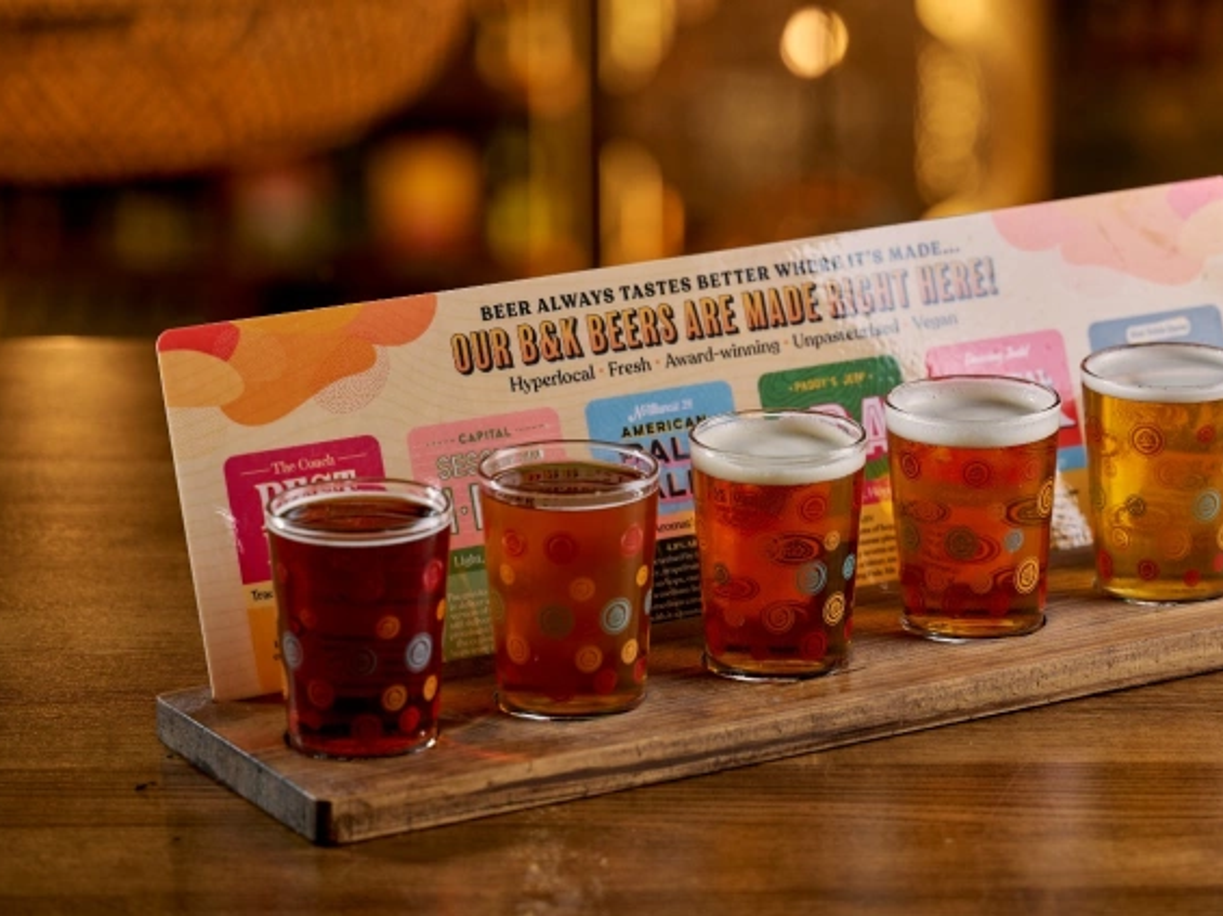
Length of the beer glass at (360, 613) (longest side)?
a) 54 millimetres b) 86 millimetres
b
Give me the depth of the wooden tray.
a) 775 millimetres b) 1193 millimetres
b
